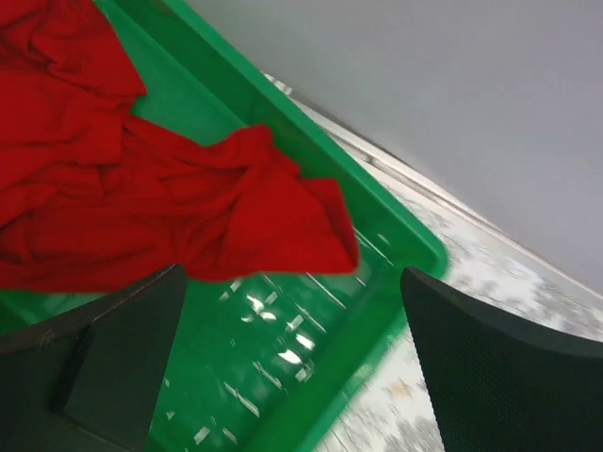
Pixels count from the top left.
**Question:** In the camera view, which way is the red cloth at (111, 198) from the green tray at (275, 348): left or right?
**Answer:** Left

**Question:** As seen in the frame, should the green tray at (275, 348) be carried up or down to reach the red cloth at (111, 198)?
**Answer:** Up

